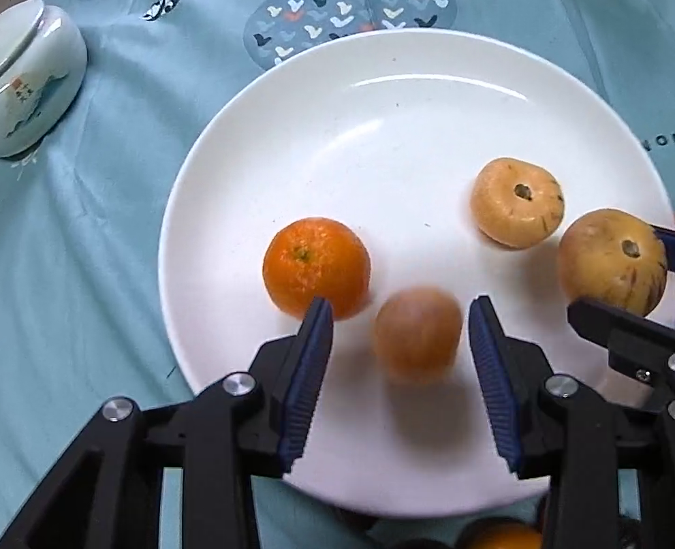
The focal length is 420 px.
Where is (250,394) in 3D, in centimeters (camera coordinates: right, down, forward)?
(-1.8, 2.4, 8.1)

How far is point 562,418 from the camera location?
2.77 inches

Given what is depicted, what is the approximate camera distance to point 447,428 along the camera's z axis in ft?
0.566

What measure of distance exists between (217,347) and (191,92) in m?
0.181

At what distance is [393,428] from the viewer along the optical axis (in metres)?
0.176

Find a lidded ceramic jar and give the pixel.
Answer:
(19,81)

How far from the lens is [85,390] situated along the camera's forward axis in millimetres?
203

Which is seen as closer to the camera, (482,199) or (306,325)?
(306,325)

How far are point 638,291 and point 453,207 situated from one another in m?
0.109

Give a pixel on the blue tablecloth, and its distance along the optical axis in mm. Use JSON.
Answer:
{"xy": [94, 210], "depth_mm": 237}

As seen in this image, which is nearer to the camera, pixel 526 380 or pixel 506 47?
pixel 526 380

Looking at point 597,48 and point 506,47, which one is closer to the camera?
point 506,47

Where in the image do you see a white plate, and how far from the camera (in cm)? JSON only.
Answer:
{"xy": [400, 95], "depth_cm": 22.8}

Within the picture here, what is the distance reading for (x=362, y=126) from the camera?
8.98 inches

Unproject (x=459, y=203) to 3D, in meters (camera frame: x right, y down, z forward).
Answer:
(0.063, -0.036, 0.208)

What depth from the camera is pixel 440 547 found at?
0.154m

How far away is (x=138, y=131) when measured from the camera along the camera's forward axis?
25.6 centimetres

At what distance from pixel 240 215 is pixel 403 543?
0.181 metres

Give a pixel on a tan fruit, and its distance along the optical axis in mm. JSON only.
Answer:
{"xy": [517, 201], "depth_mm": 174}

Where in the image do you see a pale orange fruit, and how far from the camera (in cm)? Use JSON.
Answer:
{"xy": [417, 334], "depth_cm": 14.9}

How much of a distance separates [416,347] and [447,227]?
80 millimetres

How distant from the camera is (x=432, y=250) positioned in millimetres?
202
